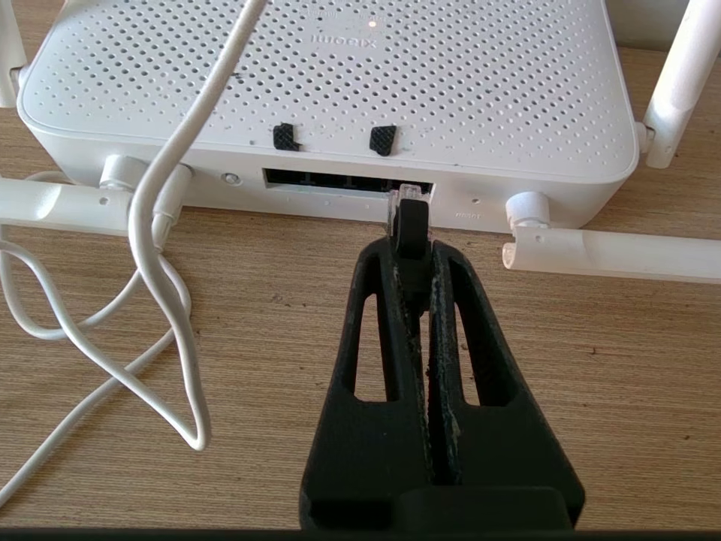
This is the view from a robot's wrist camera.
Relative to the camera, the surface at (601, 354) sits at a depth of 18cm.
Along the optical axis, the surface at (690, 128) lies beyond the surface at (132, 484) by 8cm.
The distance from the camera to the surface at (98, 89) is 18cm.
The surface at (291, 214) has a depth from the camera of 21cm.
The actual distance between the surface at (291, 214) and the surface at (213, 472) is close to 10cm.
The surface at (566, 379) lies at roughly 18cm from the camera.
